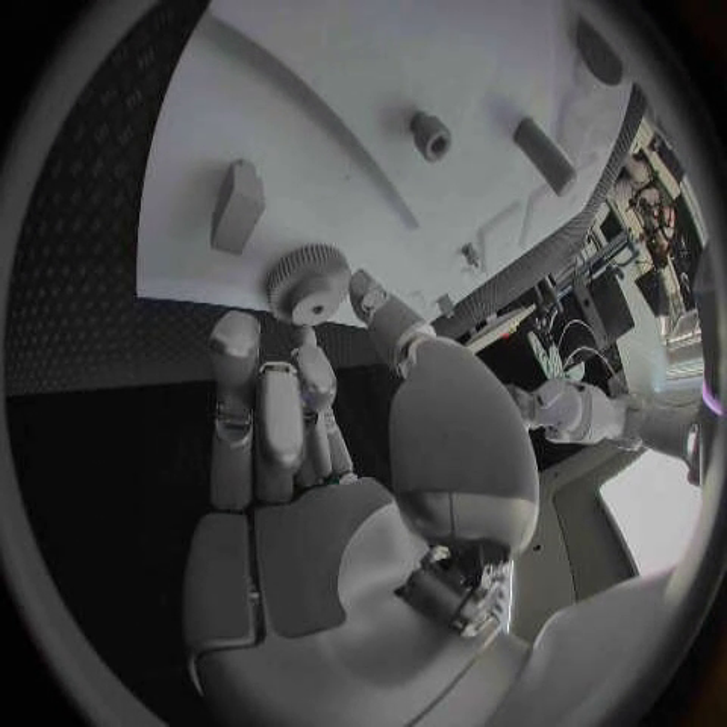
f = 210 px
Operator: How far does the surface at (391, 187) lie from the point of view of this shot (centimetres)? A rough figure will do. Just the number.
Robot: 10
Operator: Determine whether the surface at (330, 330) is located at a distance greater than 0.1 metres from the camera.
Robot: yes
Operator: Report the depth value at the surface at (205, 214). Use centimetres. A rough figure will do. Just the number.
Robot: 7
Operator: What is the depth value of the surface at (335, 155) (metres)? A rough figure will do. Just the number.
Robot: 0.07
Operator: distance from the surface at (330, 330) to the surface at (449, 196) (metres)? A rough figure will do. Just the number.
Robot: 0.17
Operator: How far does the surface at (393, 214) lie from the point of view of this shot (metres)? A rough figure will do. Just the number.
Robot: 0.12
